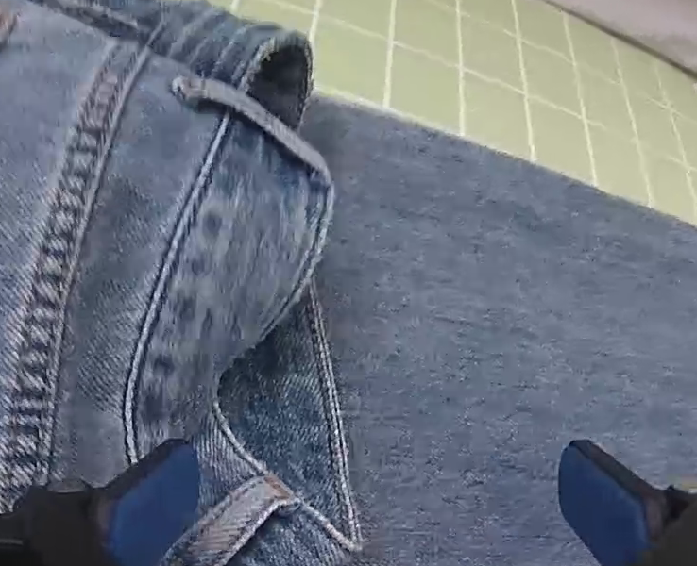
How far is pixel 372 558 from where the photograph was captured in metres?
0.20

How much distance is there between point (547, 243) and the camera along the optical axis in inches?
11.25

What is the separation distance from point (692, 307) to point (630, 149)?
4.02 inches

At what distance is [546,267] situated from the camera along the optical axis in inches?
11.01

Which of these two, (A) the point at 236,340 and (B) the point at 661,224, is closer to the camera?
(A) the point at 236,340

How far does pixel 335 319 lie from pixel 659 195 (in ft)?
0.71

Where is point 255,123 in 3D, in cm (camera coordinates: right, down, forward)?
(-2.5, -4.3, 18.5)

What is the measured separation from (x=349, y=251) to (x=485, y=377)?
0.213 ft

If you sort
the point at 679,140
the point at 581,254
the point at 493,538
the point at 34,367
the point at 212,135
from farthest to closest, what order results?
1. the point at 679,140
2. the point at 581,254
3. the point at 493,538
4. the point at 212,135
5. the point at 34,367

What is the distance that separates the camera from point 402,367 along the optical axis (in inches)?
9.14

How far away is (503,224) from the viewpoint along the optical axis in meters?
0.28

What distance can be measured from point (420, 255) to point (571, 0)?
0.25 metres

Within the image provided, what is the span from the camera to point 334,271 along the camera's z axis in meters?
0.24

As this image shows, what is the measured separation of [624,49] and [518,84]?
0.12 meters

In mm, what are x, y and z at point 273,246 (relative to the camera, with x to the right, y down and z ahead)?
(-19, -9, 181)

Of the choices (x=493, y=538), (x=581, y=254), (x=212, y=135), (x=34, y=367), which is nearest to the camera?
(x=34, y=367)

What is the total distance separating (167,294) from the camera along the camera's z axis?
169 millimetres

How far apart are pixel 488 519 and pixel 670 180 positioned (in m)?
0.24

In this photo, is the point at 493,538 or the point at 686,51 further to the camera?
the point at 686,51

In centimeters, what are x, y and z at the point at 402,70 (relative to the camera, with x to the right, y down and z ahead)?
(2.5, -9.9, 31.9)

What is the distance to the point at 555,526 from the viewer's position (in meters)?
0.22

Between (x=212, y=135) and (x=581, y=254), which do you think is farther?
(x=581, y=254)

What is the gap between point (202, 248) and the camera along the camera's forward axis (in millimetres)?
172
